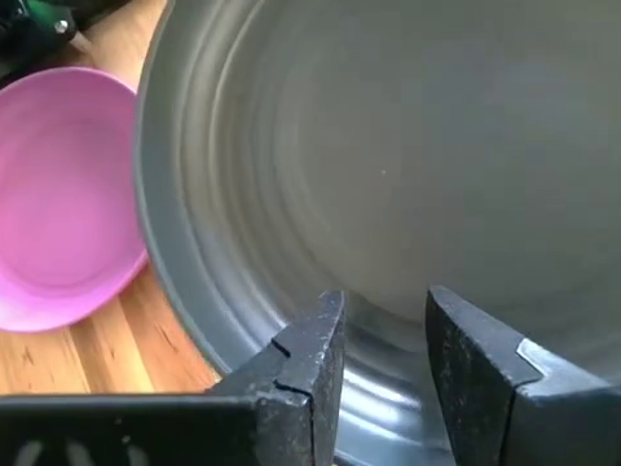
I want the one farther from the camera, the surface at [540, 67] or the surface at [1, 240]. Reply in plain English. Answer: Looking at the surface at [540, 67] and the surface at [1, 240], the one further back is the surface at [1, 240].
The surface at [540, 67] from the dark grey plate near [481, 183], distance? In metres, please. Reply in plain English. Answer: The surface at [540, 67] and the dark grey plate near [481, 183] are 0.039 m apart.
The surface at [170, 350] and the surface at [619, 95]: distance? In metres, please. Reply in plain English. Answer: Measured point to point, the surface at [170, 350] and the surface at [619, 95] are 0.288 m apart.
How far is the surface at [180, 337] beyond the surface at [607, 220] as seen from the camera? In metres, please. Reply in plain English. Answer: How much farther the surface at [180, 337] is than the surface at [607, 220] from the camera: 0.185 m.
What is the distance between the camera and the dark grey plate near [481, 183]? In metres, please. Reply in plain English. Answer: The depth of the dark grey plate near [481, 183] is 0.122 m.
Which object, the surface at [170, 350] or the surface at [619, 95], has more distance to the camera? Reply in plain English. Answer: Between the surface at [170, 350] and the surface at [619, 95], the object deeper in the scene is the surface at [170, 350].
